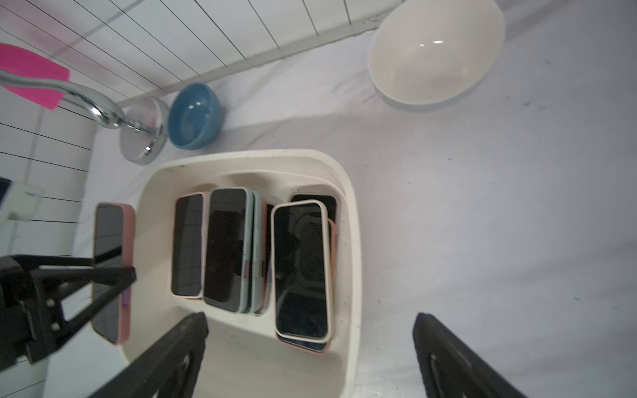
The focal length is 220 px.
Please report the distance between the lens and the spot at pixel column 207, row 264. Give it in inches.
I'd say 12.2 in.
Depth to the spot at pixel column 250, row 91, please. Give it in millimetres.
Estimated at 406 mm.
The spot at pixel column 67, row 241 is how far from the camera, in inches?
I'd say 23.6 in.
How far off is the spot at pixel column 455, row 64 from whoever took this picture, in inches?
I'd estimate 10.8 in.
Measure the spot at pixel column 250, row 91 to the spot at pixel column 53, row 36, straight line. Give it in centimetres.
My estimate is 40.3 cm.
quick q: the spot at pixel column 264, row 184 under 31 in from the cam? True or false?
True.
